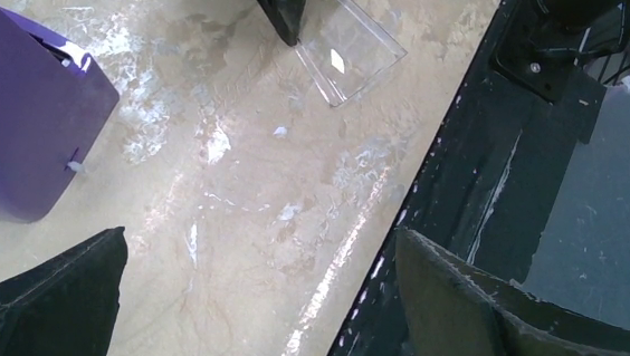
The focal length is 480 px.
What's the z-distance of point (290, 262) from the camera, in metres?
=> 0.339
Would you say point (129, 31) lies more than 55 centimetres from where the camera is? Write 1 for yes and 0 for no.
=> 0
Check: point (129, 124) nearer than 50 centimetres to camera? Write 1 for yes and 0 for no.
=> 1
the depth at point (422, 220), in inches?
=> 14.7
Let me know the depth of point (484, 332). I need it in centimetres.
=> 8.5
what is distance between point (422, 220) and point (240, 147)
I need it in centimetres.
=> 14.9
